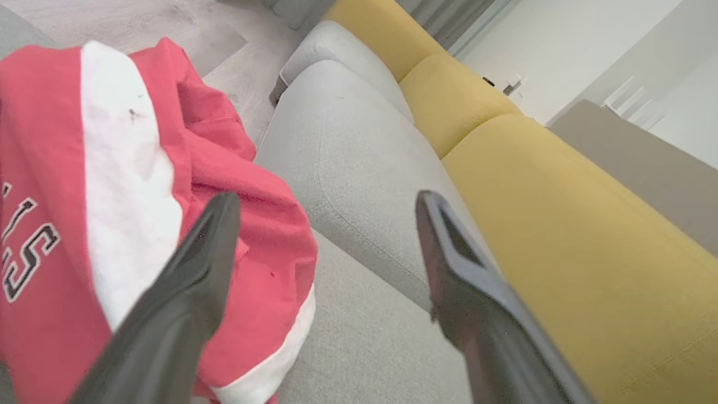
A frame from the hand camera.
estimated depth of the spot at pixel column 525, row 34 - 259 centimeters
the spot at pixel column 384, row 156 camera depth - 92 centimeters
the spot at pixel column 335, row 40 range from camera - 194 centimeters
the spot at pixel column 684, row 115/the spot at pixel column 383, row 58 farther from lens - The spot at pixel column 383, row 58
the spot at pixel column 464, row 115 distance from viewpoint - 177 centimeters
viewer distance to the spot at pixel column 555, row 154 - 130 centimeters
the spot at pixel column 555, row 154 to the spot at pixel column 383, row 58 dist - 162 centimeters
